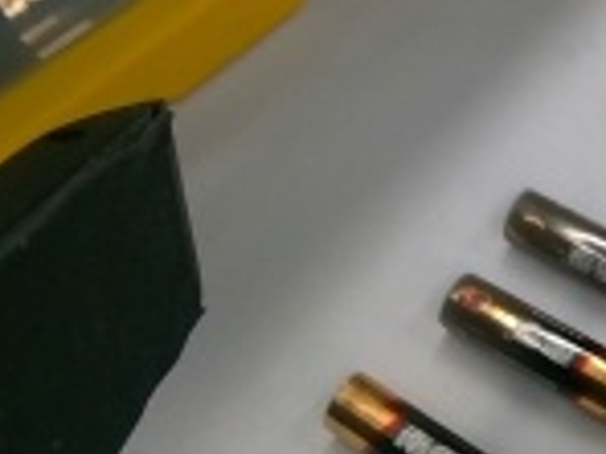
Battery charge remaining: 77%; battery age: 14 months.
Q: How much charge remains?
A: 77%
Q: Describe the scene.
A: Three batteries lie on a pale surface, running off the right and bottom edges of the view. A large dark object with a squared-off end fills the lower left, and part of a yellow object shows in the upper left corner. The picture is rather blurry.
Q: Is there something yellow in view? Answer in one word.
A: Yes
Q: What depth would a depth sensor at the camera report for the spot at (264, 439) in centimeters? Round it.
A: Around 20 cm.
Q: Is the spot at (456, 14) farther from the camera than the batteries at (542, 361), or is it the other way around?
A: That's the spot at (456, 14).
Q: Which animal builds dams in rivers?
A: Beavers build dams in rivers and streams.
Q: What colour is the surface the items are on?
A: The surface is a pale grey.
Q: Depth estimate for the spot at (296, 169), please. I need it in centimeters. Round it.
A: 24 cm.
